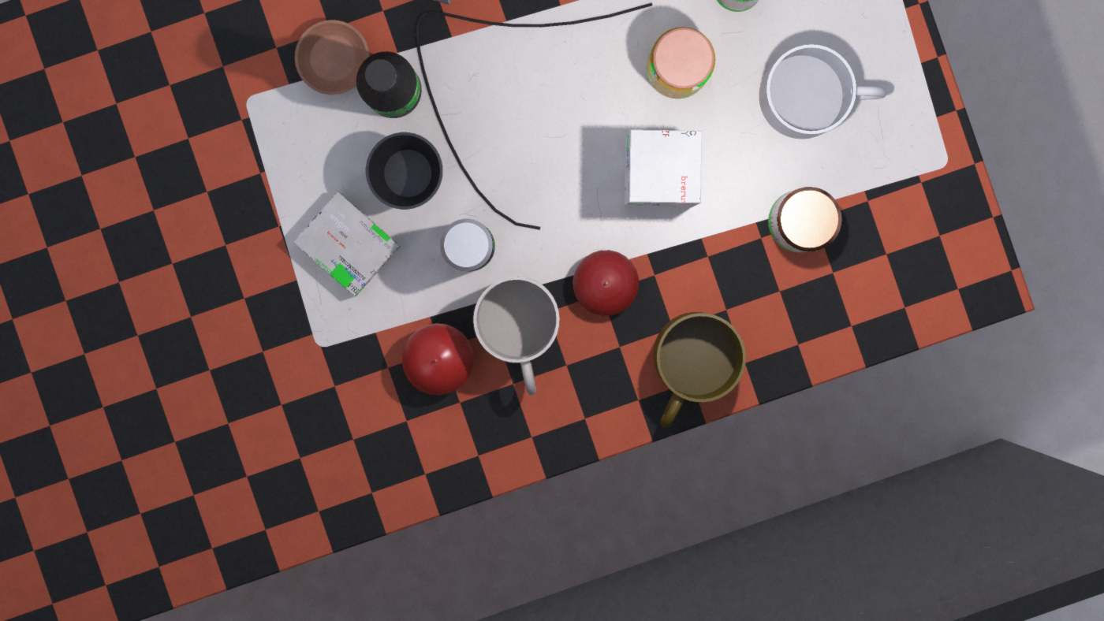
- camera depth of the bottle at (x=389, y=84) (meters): 2.79
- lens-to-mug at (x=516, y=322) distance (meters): 3.02
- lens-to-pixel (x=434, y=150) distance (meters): 2.94
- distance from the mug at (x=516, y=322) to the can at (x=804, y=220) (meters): 0.33
